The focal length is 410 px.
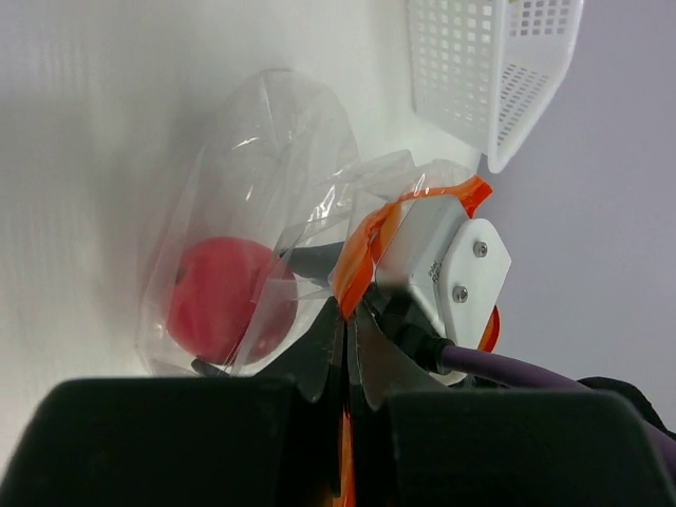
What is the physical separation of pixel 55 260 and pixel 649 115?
72.4 cm

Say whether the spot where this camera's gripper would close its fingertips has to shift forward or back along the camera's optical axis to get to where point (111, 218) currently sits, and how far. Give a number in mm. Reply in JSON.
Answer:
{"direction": "forward", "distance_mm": 72}

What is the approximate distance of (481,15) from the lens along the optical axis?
31.1 centimetres

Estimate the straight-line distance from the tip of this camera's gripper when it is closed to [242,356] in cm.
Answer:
11.2

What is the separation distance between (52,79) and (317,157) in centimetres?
19.5

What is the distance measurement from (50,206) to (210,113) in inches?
4.02

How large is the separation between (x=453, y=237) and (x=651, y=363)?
0.686m

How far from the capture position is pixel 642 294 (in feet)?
2.040

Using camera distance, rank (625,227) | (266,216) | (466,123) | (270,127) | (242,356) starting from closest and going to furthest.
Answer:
(242,356) < (270,127) < (266,216) < (466,123) < (625,227)

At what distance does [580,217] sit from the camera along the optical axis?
0.655 meters

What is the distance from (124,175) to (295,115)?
0.444ft

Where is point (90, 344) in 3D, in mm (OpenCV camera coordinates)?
(-145, 52, 235)

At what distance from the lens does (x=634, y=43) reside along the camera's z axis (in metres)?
0.581

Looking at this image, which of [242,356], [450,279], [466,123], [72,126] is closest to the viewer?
[450,279]

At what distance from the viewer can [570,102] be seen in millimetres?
637

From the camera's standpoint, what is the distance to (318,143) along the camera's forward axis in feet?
1.110

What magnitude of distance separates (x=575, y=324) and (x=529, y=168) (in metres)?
0.272

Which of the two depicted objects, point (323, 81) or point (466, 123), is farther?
point (466, 123)

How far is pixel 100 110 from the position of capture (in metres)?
0.200

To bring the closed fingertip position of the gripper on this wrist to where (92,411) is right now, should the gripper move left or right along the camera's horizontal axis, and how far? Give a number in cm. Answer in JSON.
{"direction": "left", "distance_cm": 2.1}

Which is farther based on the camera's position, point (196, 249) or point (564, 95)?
point (564, 95)

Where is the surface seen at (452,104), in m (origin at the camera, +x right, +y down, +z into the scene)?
(0.104, -0.143, 0.392)

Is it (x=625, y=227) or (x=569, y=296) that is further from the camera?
(x=569, y=296)

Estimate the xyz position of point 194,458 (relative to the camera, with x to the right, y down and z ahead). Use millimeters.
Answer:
(-11, 15, 30)

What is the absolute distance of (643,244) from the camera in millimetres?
611

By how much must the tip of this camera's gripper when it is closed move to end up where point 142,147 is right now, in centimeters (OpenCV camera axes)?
(-11.0, -7.7, 7.3)

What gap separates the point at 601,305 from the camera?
2.152 feet
